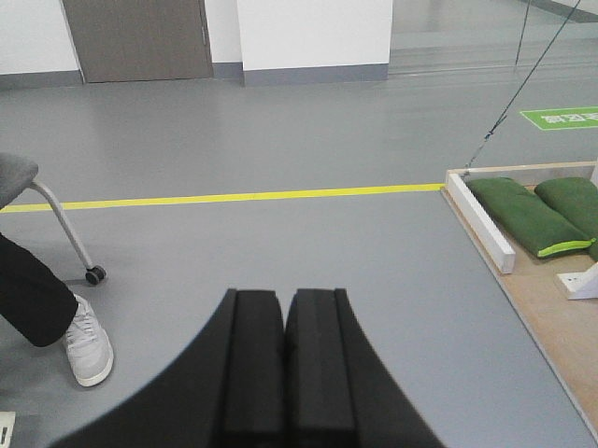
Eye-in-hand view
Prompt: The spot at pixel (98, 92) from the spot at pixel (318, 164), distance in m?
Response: 1.84

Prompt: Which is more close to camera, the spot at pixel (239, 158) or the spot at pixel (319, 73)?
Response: spot at pixel (239, 158)

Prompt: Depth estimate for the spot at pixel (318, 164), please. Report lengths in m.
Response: 2.10

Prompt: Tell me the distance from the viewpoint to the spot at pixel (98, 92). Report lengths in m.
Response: 3.13

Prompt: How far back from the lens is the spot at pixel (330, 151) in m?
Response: 2.21

